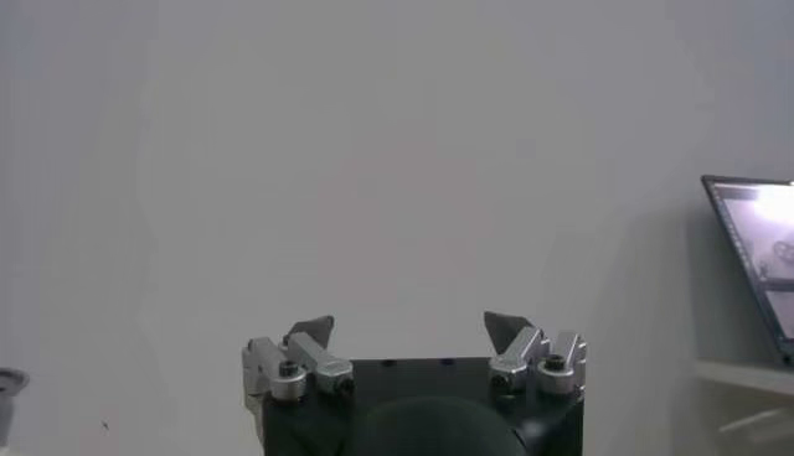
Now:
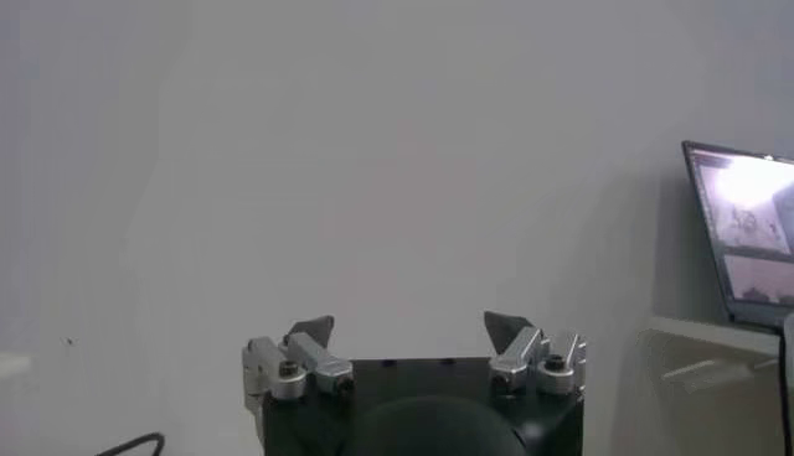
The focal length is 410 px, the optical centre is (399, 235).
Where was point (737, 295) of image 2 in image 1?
[788, 334]
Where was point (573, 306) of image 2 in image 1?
[608, 356]
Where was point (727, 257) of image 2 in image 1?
[770, 293]
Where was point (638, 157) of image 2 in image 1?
[657, 197]
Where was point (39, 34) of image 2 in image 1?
[82, 135]
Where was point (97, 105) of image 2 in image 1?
[130, 193]
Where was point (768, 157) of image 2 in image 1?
[792, 184]
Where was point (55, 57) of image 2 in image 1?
[95, 154]
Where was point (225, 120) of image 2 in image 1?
[246, 196]
